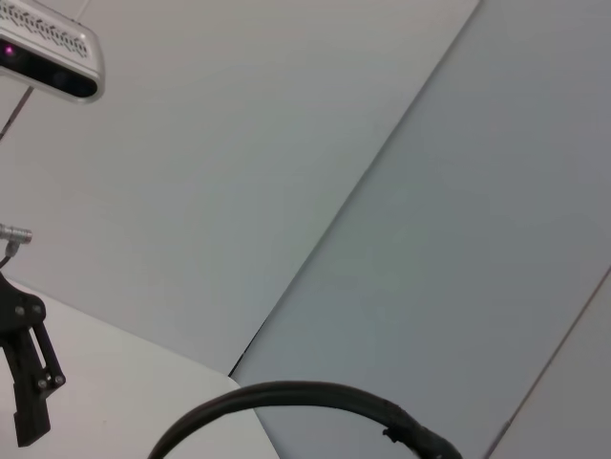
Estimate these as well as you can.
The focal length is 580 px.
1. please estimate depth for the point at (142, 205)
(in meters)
0.702 m or so.
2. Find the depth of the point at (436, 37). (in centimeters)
It's about 77.6 cm away.
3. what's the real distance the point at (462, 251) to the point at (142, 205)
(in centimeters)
Approximately 37.9 cm.
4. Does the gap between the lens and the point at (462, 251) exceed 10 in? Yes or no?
yes
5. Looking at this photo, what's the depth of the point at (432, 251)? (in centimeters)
About 65.2 cm.
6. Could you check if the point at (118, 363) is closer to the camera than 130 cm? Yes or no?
yes
